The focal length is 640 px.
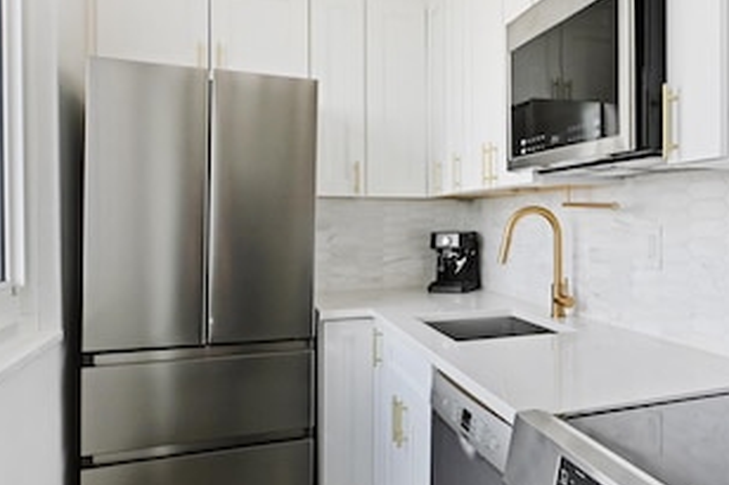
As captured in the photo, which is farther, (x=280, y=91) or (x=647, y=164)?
(x=280, y=91)

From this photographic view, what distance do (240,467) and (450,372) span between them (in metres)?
1.21

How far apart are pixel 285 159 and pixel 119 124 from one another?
522 millimetres

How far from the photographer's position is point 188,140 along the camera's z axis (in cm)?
234

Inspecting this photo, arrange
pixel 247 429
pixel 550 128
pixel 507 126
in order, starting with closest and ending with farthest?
pixel 550 128
pixel 507 126
pixel 247 429

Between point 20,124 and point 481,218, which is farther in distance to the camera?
point 481,218

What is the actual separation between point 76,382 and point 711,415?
2139mm

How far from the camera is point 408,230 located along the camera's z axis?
3311 millimetres

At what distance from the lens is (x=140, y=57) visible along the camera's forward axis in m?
2.82

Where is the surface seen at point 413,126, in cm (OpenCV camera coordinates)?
(26, -56, 306)

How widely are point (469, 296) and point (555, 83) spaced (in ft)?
4.70

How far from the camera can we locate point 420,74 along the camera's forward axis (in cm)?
307

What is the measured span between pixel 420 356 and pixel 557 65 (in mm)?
904

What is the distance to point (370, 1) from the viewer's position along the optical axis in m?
3.00

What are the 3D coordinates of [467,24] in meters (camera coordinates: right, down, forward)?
(0.42, -0.87, 2.47)

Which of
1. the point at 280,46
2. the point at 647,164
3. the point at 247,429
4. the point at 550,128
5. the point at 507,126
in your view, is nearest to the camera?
the point at 647,164

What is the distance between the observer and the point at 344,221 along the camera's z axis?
3.25m

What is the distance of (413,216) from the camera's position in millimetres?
3308

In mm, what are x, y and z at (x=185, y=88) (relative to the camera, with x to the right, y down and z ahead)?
(-568, -530, 2342)

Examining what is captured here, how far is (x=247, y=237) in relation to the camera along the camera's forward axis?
2392 mm

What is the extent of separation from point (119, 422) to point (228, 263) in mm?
610

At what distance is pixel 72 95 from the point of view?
2547 mm
